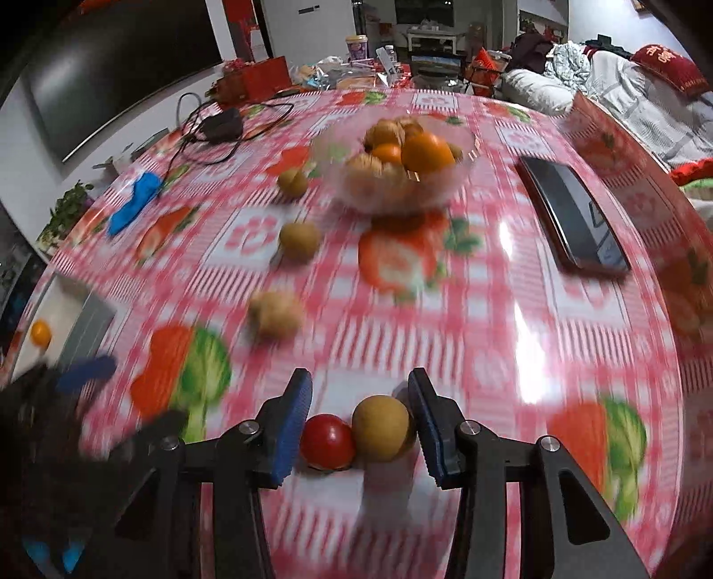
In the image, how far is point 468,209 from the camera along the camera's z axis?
0.189 metres

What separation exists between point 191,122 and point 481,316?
0.639 metres

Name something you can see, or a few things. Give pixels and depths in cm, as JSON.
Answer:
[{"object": "brown fruit", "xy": [381, 428], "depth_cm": 9.4}, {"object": "tomato", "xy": [328, 441], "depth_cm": 9.5}]

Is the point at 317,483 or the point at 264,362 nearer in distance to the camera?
the point at 317,483

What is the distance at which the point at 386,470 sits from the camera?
104 mm

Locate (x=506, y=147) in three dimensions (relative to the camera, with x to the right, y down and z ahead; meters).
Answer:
(0.173, -0.185, 0.251)

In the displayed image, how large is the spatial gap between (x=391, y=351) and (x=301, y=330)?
0.050 m

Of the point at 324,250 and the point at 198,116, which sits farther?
the point at 198,116

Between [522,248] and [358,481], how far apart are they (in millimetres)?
174

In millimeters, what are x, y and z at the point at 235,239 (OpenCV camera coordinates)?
(-99, -52, 199)

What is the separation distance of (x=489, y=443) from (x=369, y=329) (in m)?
0.089

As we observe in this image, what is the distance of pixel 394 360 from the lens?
13.3cm

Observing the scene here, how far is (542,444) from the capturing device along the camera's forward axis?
0.060 meters

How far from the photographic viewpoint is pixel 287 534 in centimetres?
8.9

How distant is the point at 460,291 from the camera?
151mm

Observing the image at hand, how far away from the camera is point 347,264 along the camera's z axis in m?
0.170

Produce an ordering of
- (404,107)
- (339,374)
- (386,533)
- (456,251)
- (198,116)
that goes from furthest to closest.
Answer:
(198,116)
(404,107)
(456,251)
(339,374)
(386,533)

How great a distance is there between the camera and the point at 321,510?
3.78 inches
